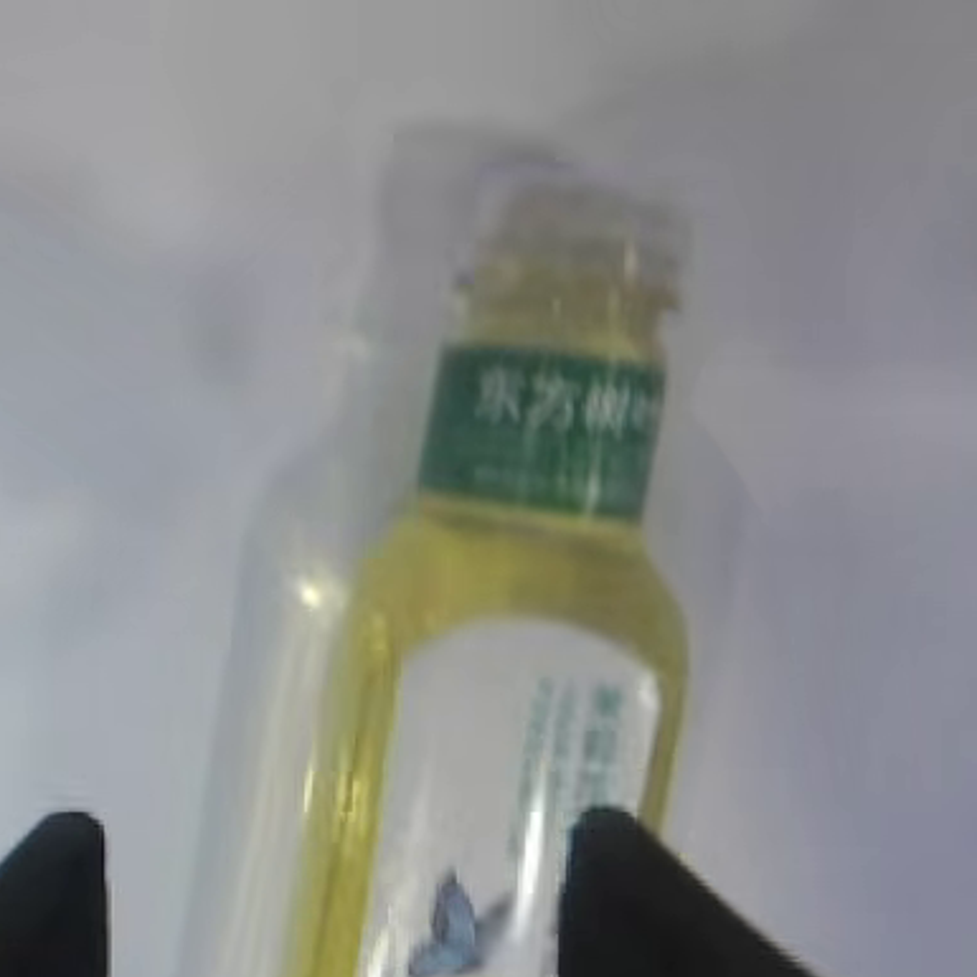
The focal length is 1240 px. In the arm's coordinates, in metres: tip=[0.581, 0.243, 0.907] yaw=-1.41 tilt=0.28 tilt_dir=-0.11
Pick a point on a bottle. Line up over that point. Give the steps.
Bottle: pixel (516, 760)
Where the gripper would land: (276, 655)
Gap right in the picture ≈ 0.035 m
Gap up in the picture ≈ -0.007 m
Picture right, in the arm's axes = (cos(yaw), sin(yaw)) = (cos(-1.41), sin(-1.41)) = (0.160, -0.987)
Picture up, in the arm's axes = (-sin(yaw), cos(yaw)) = (0.987, 0.160)
Move = gap right · picture right + gap up · picture up = 0.035 · (0.160, -0.987) + (-0.007) · (0.987, 0.160) = (-0.001, -0.036) m
Goal = tip + move = (0.581, 0.243) + (-0.001, -0.036) = (0.580, 0.207) m
Length of the move = √((-0.001)² + (-0.036)²) = 0.036 m
Lined up before moving (within 0.02 m)? 0.036 ≥ 0.02, so no
